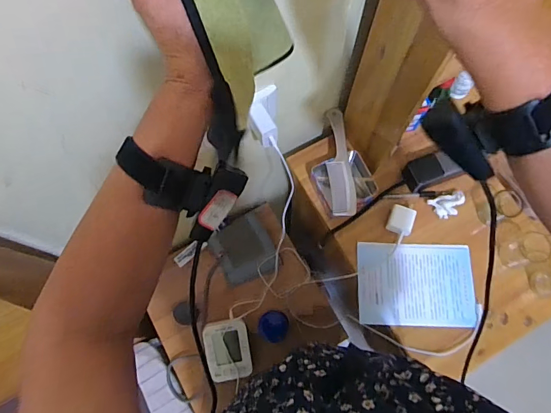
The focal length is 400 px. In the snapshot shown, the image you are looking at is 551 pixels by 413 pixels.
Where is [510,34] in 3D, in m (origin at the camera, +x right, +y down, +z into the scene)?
(0.144, -0.105, 0.244)

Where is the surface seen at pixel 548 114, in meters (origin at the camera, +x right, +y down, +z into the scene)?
(0.176, -0.060, 0.257)

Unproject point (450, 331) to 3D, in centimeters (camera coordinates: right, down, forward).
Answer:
(30.6, 21.8, 69.6)

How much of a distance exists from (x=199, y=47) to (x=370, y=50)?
1.253ft

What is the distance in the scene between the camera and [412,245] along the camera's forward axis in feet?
2.45

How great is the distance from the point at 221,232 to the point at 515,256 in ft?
2.12

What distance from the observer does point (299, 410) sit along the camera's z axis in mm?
349

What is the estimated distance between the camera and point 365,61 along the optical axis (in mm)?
617

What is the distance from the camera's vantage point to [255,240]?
1020 mm

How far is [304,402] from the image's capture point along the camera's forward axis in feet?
1.17

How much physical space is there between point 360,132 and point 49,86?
52.9 cm

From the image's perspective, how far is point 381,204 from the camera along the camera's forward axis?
30.43 inches

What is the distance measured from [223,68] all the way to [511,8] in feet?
0.62

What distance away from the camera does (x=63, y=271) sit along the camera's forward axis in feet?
0.96

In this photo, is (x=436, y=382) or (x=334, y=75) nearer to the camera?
(x=436, y=382)

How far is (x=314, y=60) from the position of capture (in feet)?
2.06

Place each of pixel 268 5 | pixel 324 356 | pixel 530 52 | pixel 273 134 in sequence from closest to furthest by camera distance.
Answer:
pixel 530 52 → pixel 268 5 → pixel 324 356 → pixel 273 134

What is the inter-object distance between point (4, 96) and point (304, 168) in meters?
0.52

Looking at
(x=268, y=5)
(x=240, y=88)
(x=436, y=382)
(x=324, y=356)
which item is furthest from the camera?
(x=324, y=356)

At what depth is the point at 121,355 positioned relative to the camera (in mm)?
306

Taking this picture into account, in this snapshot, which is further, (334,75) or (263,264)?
(263,264)

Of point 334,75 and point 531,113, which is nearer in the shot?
point 531,113

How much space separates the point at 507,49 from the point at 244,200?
813 millimetres
